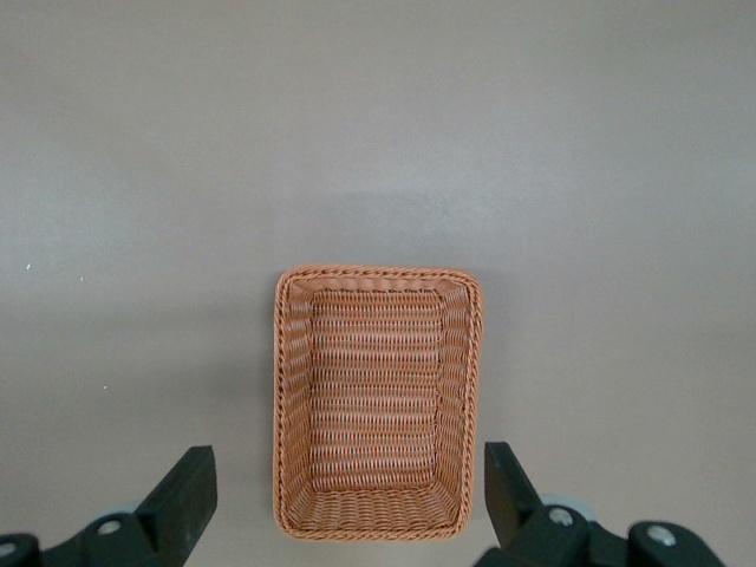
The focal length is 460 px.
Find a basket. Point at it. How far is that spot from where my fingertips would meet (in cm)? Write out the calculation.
Where the fingertips would meet: pixel (350, 451), depth: about 16.4 cm
Basket: pixel (287, 402), depth: about 55.4 cm
Ahead = object depth - fingertip depth = 55.4 - 16.4 = 39.0 cm
Right of the fingertips: about -10.2 cm
Down from the fingertips: about 8.2 cm
Total distance = sqrt(ahead^2 + right^2 + down^2) = sqrt(39.0^2 + (-10.2)^2 + 8.2^2) = 41.1 cm
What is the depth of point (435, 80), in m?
0.57
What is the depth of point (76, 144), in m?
0.57
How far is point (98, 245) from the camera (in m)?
0.58
